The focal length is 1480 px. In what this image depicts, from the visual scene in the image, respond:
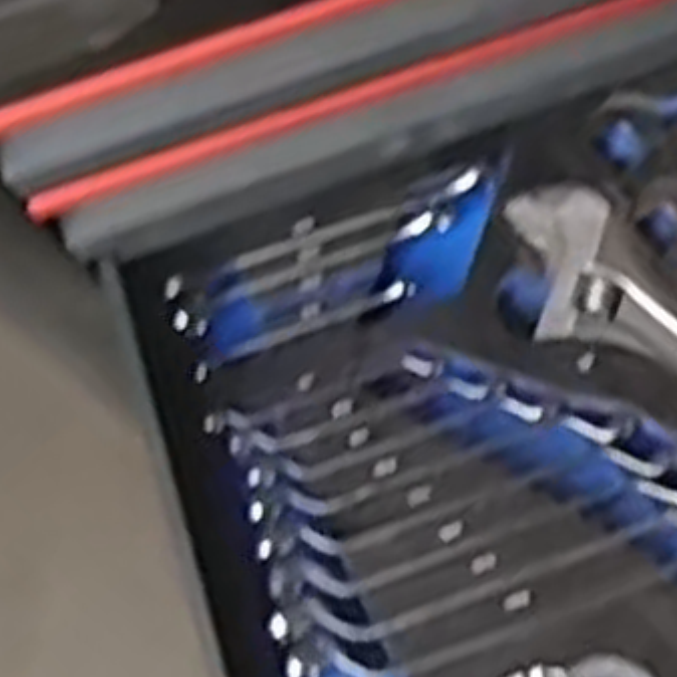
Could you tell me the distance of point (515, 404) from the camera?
0.753 metres

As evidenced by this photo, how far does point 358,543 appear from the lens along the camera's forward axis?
0.741m

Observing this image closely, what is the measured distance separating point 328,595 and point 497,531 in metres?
0.087

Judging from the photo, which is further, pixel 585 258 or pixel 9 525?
pixel 9 525

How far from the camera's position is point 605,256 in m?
0.763

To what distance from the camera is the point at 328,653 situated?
0.732 metres

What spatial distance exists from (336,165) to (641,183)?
16.3 cm

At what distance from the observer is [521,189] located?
2.558ft

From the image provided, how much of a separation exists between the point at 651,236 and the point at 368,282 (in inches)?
5.96

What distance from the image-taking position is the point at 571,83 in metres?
0.739

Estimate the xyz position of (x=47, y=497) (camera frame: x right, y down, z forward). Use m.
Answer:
(-0.298, 0.160, 1.613)

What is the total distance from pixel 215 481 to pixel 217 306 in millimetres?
94

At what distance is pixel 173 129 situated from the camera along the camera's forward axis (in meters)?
0.691

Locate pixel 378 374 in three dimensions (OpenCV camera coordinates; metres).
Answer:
(0.021, 0.018, 0.769)

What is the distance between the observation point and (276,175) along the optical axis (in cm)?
76.4

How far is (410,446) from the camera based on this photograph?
2.478 ft

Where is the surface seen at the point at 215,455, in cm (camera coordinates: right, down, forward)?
(-6.0, 5.7, 76.1)

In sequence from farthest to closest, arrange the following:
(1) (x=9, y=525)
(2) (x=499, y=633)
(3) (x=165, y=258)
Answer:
(1) (x=9, y=525) → (3) (x=165, y=258) → (2) (x=499, y=633)

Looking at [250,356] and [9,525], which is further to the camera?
[9,525]

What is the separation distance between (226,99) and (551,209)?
19.4 centimetres

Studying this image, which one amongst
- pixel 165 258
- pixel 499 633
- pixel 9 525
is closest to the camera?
pixel 499 633

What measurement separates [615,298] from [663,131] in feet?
0.325
